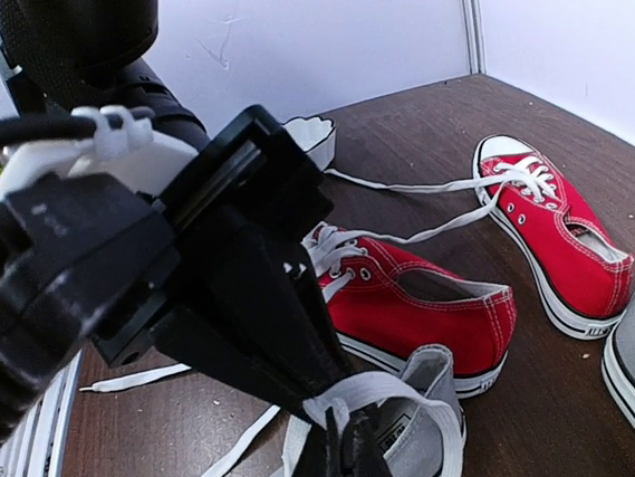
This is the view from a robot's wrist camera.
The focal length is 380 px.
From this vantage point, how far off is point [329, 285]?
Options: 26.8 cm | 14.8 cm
26.8 cm
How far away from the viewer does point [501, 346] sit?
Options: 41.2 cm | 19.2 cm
19.2 cm
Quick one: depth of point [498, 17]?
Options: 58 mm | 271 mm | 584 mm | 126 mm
584 mm
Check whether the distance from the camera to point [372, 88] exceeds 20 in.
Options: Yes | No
Yes
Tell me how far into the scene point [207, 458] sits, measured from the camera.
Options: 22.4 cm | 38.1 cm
22.4 cm
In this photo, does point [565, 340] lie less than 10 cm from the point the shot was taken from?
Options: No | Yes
No
